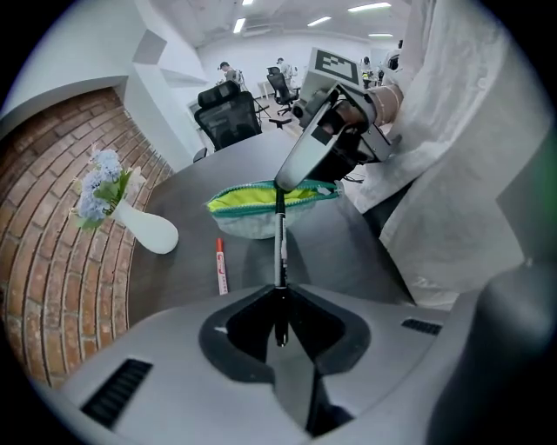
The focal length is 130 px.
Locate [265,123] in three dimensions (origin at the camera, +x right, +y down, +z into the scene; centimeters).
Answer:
(-30.1, -221.7, 255.2)

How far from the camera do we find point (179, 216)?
39.9 centimetres

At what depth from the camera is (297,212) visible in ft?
0.504

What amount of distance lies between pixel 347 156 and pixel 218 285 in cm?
34.5

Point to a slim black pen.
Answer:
(281, 260)

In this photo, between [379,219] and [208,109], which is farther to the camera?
[208,109]

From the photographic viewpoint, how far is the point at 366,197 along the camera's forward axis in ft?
0.887

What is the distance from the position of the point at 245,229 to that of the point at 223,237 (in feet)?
0.616

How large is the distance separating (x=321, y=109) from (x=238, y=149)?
555mm

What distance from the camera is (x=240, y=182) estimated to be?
16.60 inches

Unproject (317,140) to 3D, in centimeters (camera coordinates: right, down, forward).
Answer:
(3.7, -8.1, 11.5)

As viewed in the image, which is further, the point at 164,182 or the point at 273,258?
the point at 164,182

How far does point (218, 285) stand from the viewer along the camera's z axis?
0.862 ft

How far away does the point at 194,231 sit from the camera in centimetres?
35.3

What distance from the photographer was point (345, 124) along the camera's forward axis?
0.118 meters

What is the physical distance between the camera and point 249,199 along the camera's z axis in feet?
0.460

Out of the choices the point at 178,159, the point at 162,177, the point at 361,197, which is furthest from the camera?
the point at 178,159

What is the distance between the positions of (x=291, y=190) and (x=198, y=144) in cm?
138.2
